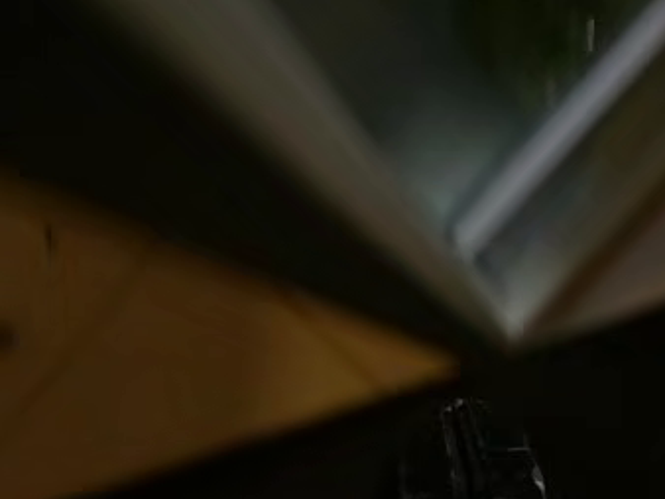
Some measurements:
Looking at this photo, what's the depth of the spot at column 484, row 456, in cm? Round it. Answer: Roughly 9 centimetres
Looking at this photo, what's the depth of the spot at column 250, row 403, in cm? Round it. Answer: Roughly 79 centimetres
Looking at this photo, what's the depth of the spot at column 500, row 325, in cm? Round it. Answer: Roughly 66 centimetres
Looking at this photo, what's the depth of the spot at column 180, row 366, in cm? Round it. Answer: Roughly 82 centimetres
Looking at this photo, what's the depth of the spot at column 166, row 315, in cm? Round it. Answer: Roughly 84 centimetres
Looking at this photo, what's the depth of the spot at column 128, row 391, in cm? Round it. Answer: Roughly 83 centimetres
